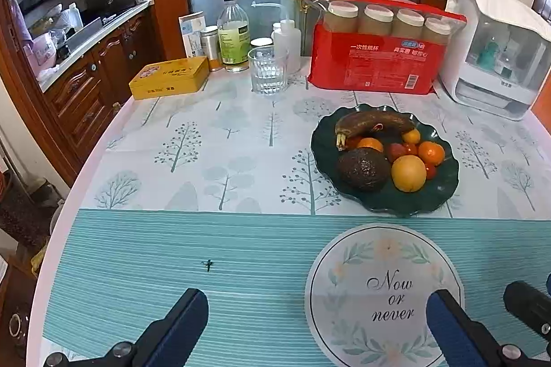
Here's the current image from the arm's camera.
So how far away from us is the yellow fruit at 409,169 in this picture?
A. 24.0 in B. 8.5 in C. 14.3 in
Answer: C
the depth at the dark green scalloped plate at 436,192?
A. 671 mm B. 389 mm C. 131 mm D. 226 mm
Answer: B
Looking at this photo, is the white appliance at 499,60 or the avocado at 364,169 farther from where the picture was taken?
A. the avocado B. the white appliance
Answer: B
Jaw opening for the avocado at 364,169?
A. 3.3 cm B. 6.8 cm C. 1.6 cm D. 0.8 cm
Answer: B
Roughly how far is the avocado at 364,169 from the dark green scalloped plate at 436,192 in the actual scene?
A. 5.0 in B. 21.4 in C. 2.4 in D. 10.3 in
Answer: A
